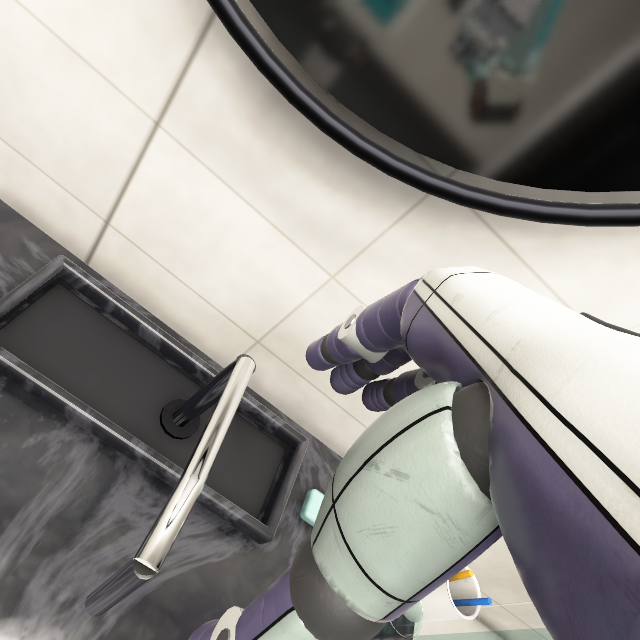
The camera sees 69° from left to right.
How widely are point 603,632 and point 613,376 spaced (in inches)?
1.19

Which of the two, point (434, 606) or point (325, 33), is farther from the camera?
point (434, 606)

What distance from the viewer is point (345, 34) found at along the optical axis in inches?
17.46

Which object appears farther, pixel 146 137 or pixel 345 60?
pixel 146 137

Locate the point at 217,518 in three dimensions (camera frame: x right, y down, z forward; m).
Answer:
(-0.145, 0.280, 0.657)

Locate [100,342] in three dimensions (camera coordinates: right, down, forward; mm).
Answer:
(-318, 33, 675)

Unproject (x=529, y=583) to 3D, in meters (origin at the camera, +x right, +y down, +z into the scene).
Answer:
(0.029, 0.037, 0.065)

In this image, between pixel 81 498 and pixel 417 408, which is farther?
pixel 81 498

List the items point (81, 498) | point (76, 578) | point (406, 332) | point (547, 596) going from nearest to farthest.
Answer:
point (547, 596) < point (406, 332) < point (76, 578) < point (81, 498)

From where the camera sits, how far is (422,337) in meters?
0.109

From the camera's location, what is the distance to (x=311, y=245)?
68.4 cm

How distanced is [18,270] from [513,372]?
0.741 m

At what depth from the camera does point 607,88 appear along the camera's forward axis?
0.411 metres

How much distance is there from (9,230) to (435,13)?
62.8 cm

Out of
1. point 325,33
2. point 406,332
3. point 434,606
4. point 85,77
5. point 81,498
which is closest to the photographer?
point 406,332

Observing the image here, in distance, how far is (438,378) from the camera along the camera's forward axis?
4.19 inches

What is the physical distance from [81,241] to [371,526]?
2.853 ft

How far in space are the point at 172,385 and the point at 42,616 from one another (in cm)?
31.4

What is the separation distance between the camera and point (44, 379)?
0.572m

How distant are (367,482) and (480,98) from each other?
457 mm

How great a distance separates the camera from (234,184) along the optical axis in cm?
65.7

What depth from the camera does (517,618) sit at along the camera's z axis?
4.052 ft

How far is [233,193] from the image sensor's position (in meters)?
0.667
